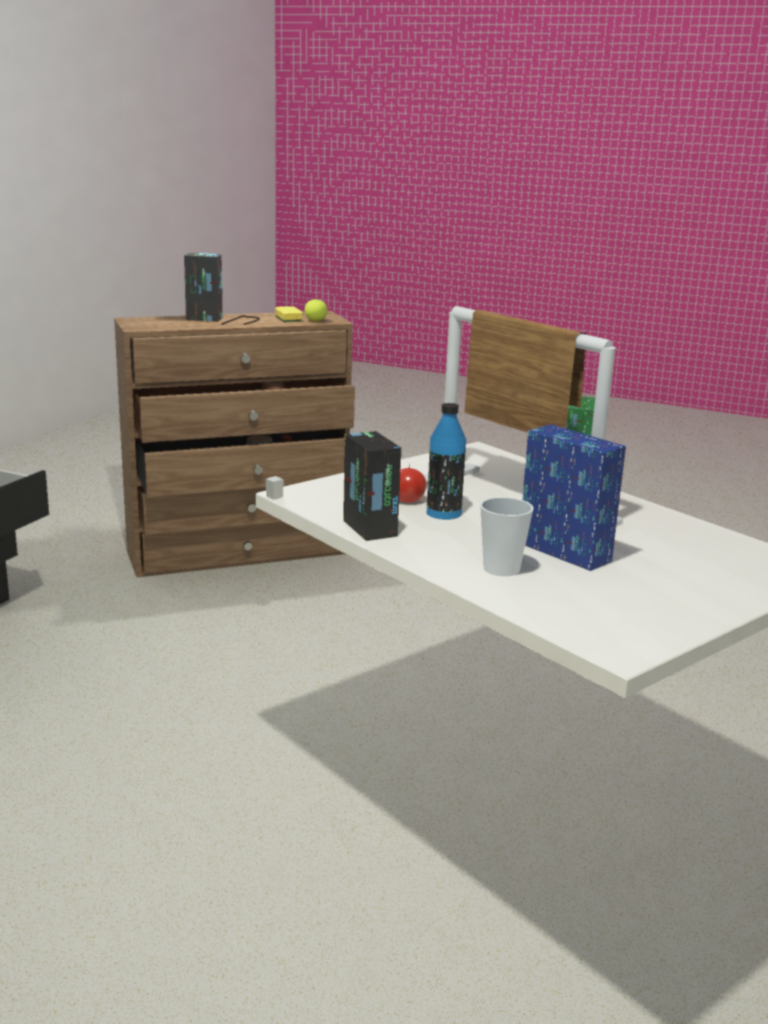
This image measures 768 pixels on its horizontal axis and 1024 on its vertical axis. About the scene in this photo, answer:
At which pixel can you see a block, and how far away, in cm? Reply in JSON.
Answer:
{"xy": [274, 487], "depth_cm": 197.9}

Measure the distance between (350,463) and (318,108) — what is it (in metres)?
4.203

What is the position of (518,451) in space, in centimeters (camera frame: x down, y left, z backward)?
(-25.0, -55.7, -445.0)

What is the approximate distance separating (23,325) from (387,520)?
2.902m

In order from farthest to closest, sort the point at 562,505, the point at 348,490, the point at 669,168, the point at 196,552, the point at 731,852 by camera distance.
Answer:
the point at 669,168, the point at 196,552, the point at 731,852, the point at 348,490, the point at 562,505

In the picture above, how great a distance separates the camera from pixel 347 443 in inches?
72.32

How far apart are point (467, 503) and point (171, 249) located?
3.449 metres

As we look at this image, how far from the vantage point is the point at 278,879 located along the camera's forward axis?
6.432 ft

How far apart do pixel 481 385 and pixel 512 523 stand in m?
0.419

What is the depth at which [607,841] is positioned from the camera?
2.096 meters

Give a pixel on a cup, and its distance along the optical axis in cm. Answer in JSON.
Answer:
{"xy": [504, 534], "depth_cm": 166.5}

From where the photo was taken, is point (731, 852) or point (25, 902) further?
point (731, 852)

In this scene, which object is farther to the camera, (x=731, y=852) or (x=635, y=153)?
(x=635, y=153)

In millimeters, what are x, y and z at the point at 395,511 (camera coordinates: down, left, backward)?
(-1, -19, -1820)

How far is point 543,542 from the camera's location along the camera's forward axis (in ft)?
5.868

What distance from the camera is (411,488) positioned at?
196.4 centimetres

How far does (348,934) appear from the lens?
183.7cm

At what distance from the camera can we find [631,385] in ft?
17.367

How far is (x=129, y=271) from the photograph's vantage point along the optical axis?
477.2 centimetres
